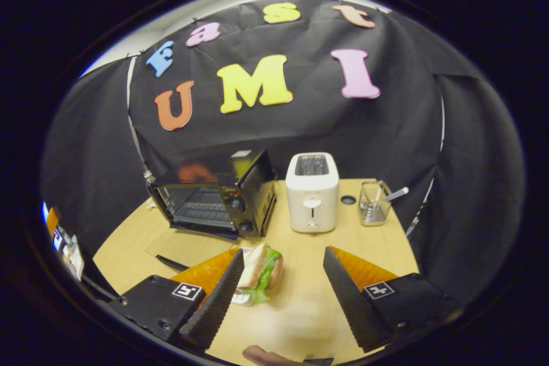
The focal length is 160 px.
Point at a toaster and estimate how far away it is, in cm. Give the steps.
Position in the image: (315, 215)
Endpoints: (286, 192), (338, 192)
Apparent size = 338 - 286 = 52 px
Physical size ~ 12.3 cm
Distance = focal length * physical size / apparent size = 160 * 12.3 / 52 = 37.8 cm
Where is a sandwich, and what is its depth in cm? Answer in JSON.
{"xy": [263, 258], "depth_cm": 25.0}
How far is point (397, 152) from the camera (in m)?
0.627
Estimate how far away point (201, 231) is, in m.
0.440
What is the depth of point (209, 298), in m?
0.064
